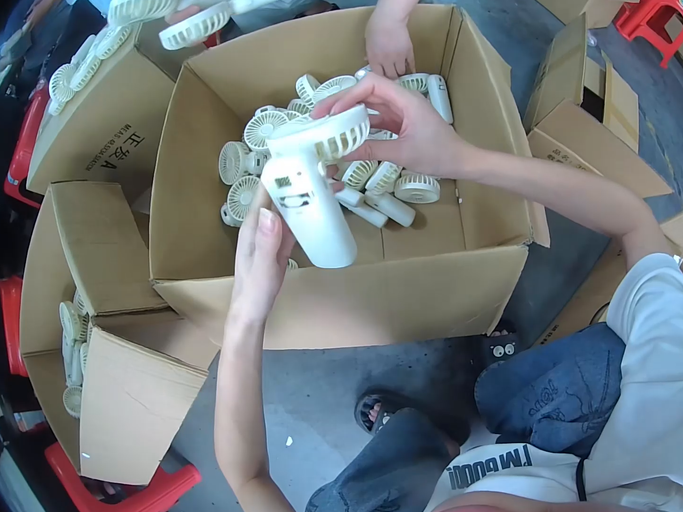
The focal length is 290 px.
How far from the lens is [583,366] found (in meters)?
0.17

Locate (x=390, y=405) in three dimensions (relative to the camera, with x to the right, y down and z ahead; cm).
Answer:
(9.7, 31.9, 55.7)

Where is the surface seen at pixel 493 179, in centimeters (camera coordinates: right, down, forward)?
(14.1, -7.5, 24.2)

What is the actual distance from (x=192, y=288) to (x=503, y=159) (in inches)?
16.17

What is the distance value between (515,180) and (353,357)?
48.4 centimetres

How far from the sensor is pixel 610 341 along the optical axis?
0.531 ft

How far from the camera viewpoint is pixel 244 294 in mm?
233

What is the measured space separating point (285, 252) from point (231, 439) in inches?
8.59

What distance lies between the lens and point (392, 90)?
0.21 m

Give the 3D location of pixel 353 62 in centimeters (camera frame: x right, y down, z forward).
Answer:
(1.2, -41.5, 52.5)

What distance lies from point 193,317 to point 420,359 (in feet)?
1.51

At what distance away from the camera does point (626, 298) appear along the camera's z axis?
0.498 ft

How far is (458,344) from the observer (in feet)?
1.88

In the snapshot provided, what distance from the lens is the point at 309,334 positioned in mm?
436

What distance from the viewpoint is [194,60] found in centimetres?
42.8

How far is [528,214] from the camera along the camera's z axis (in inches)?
10.94
